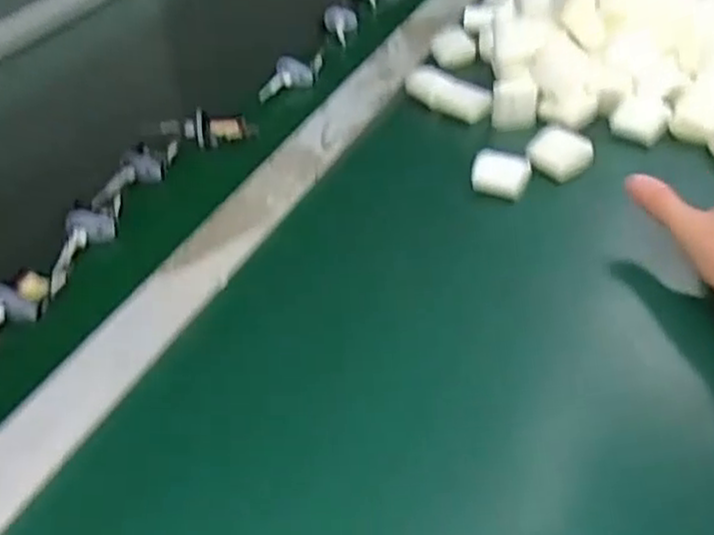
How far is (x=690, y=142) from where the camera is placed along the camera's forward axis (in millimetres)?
594

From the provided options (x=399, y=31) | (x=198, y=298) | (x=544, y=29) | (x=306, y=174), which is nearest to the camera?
(x=198, y=298)

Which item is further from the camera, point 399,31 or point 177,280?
point 399,31

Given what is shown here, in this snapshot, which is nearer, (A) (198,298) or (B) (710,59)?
(A) (198,298)

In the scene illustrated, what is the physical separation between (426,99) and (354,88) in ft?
0.278

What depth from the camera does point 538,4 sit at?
27.11 inches

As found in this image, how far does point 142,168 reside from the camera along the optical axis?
61.3 centimetres

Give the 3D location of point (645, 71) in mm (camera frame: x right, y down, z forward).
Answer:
(237, -161, 624)

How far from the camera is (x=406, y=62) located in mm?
743

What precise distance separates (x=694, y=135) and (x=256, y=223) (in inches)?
13.61

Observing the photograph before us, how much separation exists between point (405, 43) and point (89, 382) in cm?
49.7

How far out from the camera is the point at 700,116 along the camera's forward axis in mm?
605

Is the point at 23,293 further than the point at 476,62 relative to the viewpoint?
No

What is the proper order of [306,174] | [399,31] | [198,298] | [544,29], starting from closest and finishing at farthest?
[198,298] < [306,174] < [544,29] < [399,31]

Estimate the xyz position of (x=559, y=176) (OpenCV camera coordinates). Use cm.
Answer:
(15.1, -6.8, 56.6)

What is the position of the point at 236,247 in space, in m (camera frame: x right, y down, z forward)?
(-0.087, -0.015, 0.536)

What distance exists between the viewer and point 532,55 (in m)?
0.643

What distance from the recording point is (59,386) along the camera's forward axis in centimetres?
43.0

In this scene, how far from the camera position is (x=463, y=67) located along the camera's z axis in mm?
721

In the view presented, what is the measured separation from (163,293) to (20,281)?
0.109m

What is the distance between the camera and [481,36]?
2.404 feet

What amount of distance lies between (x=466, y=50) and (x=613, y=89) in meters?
0.155

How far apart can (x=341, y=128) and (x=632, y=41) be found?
0.253 meters
